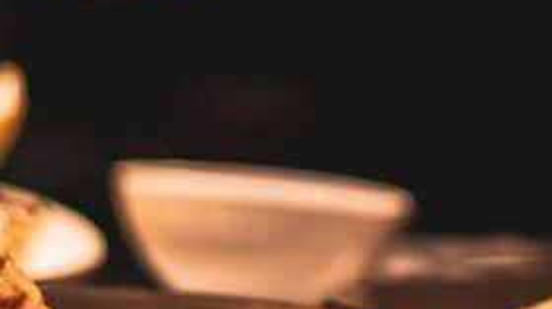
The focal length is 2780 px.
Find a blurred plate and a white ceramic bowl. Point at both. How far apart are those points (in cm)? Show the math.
Blurred plate: pixel (480, 282), depth ≈ 118.1 cm
White ceramic bowl: pixel (253, 227), depth ≈ 126.9 cm
Offset across the image ≈ 10.5 cm
Depth offset = 126.9 − 118.1 = 8.8 cm
Straight-line distance = √(offset across the image² + depth offset²) = √(10.5² + 8.8²) = 13.7 cm
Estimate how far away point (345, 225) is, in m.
1.272
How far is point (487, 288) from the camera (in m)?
1.172
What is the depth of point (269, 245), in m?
1.271
